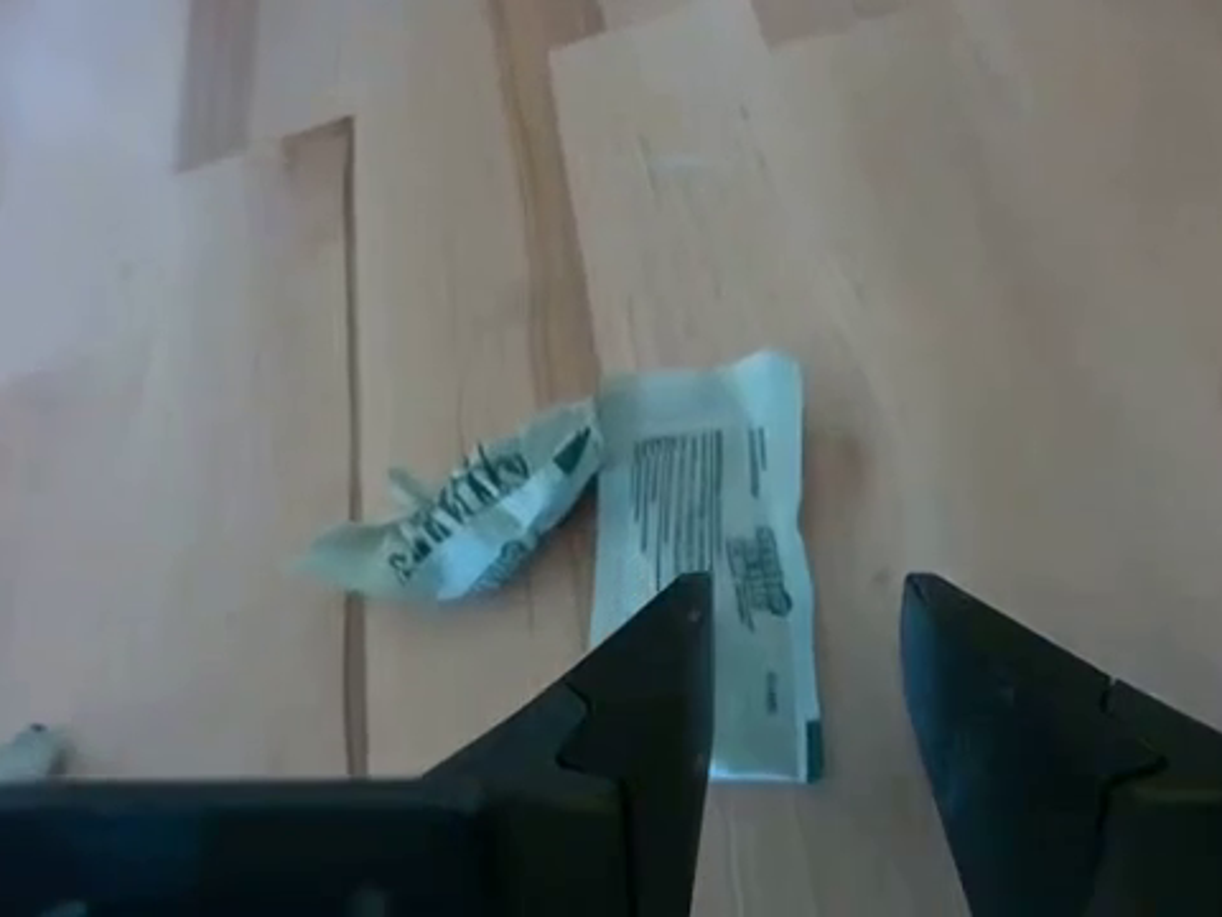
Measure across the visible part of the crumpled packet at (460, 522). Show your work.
Actual size ≈ 4.6 cm
Endpoints: (325, 578), (598, 467)
Apparent size = √((598 − 325)² + (578 − 467)²) = 295 px
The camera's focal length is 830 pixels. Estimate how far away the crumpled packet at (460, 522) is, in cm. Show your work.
Distance from the camera = focal length × actual size / apparent size = 830 × 4.6 / 295 = 12.9 cm
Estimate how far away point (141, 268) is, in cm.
16.5
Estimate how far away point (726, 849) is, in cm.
10.2
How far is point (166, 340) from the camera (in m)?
0.16
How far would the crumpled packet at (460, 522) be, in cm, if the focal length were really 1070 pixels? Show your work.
Distance from the camera = focal length × actual size / apparent size = 1070 × 4.6 / 295 = 16.7 cm
